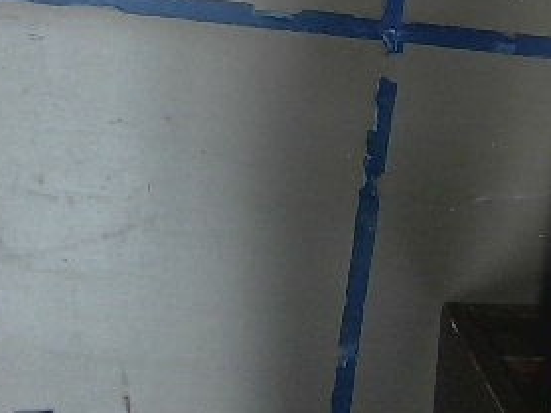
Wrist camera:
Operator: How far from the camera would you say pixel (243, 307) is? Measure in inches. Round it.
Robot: Close to 17 inches.
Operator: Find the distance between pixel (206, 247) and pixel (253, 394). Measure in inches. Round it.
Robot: Close to 3 inches.
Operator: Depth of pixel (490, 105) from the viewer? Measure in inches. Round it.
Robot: It's about 16 inches away.
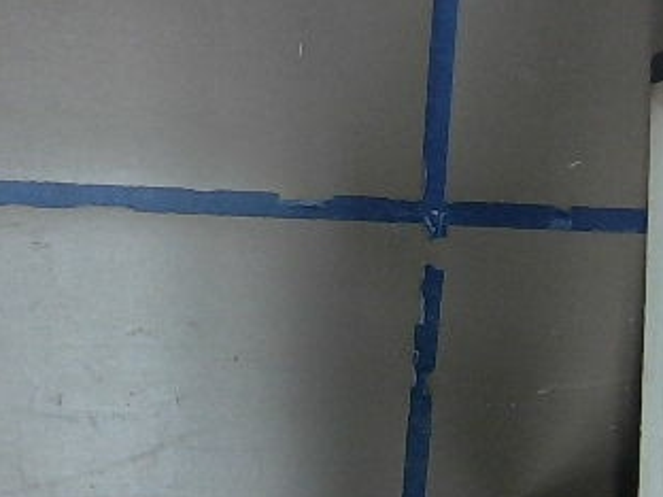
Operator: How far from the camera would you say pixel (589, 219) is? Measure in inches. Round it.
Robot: Close to 16 inches.
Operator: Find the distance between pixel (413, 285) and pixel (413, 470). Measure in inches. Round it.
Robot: Close to 3 inches.
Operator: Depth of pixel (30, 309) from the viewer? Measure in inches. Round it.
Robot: It's about 16 inches away.
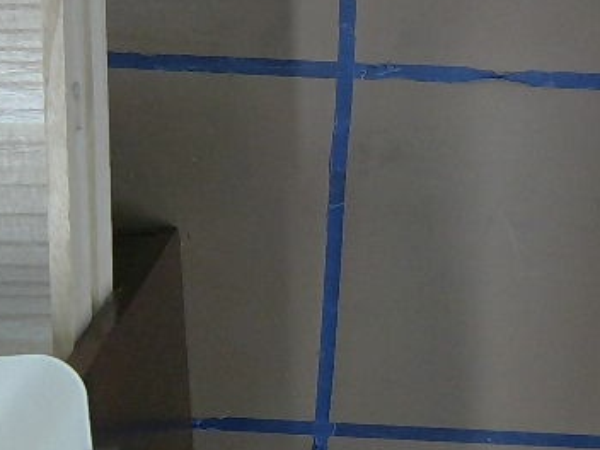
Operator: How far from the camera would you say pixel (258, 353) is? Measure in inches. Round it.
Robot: Close to 21 inches.
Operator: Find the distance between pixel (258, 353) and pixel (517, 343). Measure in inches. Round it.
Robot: Close to 7 inches.
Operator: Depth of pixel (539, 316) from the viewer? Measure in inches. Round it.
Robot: It's about 20 inches away.
